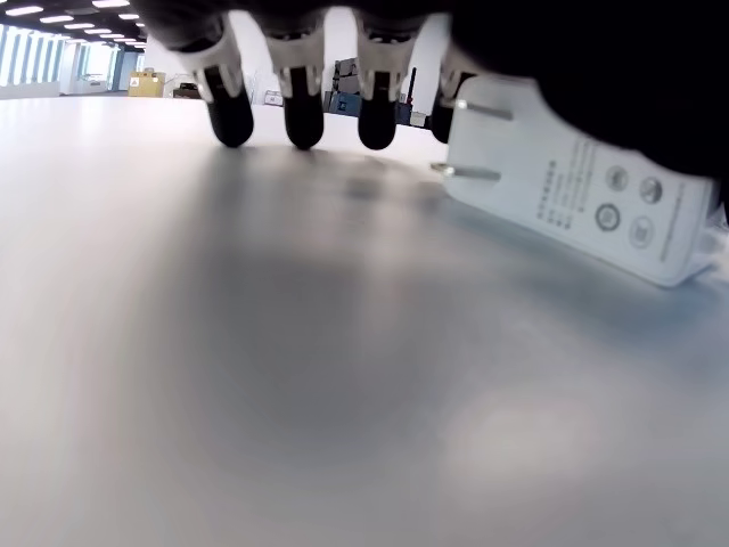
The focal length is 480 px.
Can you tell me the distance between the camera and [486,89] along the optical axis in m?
0.097

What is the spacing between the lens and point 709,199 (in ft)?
0.216

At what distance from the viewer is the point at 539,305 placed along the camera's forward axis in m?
0.058

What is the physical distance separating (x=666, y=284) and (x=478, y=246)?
0.125 ft

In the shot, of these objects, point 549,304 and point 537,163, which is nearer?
point 549,304

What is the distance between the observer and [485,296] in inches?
2.29

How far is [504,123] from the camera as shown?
96mm

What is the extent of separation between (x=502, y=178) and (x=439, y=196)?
0.059ft

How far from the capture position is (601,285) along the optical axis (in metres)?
0.070

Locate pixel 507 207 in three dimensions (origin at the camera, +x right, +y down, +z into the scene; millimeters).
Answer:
(31, -16, 99)

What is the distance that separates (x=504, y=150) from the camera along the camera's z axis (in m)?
0.097

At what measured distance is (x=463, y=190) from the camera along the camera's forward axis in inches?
4.18

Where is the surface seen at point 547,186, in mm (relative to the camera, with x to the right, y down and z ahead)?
(38, -20, 91)

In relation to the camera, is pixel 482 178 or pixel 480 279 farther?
pixel 482 178

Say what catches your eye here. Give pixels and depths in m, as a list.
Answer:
- charger (581,188): 0.085 m

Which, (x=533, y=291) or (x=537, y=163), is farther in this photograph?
(x=537, y=163)

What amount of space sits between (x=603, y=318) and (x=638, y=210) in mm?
33
